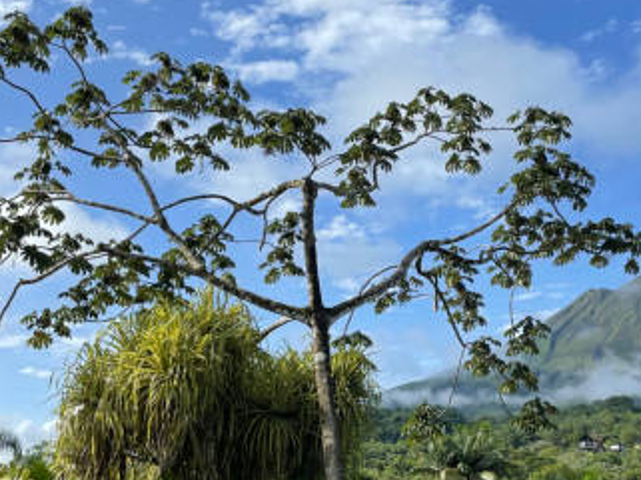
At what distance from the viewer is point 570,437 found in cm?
6969

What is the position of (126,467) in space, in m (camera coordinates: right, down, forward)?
(-2.55, 3.04, 10.62)

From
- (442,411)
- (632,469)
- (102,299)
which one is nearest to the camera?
(442,411)

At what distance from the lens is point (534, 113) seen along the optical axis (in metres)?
10.3

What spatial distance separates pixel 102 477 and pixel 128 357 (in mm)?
1697

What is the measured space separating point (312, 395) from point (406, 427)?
5.92 feet

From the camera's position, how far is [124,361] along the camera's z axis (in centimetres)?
1048

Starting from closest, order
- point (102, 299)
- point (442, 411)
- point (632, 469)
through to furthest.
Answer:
point (442, 411) < point (102, 299) < point (632, 469)

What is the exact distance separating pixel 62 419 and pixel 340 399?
372cm

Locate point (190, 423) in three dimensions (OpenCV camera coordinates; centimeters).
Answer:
(-165, 237, 1021)

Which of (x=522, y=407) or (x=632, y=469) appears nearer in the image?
(x=522, y=407)

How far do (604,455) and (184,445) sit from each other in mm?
54642

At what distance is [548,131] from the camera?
10.1 metres

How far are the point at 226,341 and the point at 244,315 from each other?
59 centimetres

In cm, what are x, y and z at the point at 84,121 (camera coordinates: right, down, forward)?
(-330, -166, 1188)

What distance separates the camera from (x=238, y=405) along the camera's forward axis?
35.9 feet

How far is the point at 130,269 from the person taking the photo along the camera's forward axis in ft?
39.3

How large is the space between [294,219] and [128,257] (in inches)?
104

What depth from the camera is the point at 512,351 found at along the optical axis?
10.5 metres

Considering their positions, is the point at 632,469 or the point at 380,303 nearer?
the point at 380,303

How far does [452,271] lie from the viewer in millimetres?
11099

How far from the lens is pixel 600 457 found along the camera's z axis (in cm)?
5490
